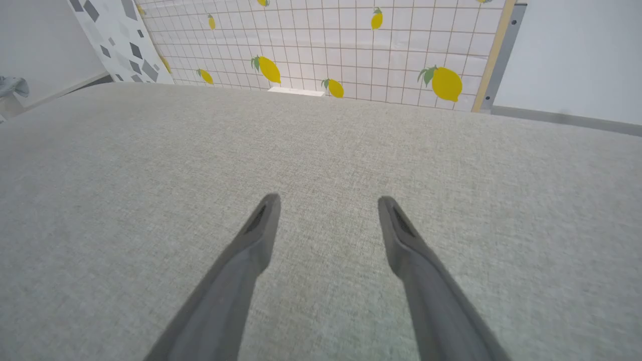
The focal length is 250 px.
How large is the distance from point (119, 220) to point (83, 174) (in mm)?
92

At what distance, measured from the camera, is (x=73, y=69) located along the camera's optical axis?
1360 mm

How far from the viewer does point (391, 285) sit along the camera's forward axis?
119mm

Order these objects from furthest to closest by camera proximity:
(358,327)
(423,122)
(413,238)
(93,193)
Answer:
(423,122), (93,193), (358,327), (413,238)

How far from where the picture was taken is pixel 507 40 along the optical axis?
49.7 centimetres

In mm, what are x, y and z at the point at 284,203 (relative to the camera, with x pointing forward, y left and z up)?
(161, 24, -16)

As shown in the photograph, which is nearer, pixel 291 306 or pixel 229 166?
pixel 291 306

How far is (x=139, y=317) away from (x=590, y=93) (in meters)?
0.97

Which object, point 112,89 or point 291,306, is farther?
point 112,89

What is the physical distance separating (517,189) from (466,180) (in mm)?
32

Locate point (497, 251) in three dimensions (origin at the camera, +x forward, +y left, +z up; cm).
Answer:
(13.0, -9.4, -3.8)

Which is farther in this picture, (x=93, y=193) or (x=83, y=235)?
(x=93, y=193)

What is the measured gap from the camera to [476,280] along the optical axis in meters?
0.12

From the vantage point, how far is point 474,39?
0.52 m

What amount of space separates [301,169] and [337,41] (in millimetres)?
588

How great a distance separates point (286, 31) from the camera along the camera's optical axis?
0.69 m

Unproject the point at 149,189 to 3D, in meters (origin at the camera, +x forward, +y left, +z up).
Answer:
(0.185, 0.130, -0.007)

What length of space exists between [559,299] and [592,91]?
82.1 centimetres

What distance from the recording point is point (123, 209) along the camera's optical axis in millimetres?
171

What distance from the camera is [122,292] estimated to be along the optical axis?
12.5cm

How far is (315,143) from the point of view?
0.21 meters

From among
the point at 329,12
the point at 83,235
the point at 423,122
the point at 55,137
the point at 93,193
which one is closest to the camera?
the point at 83,235

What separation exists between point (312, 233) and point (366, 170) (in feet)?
0.22
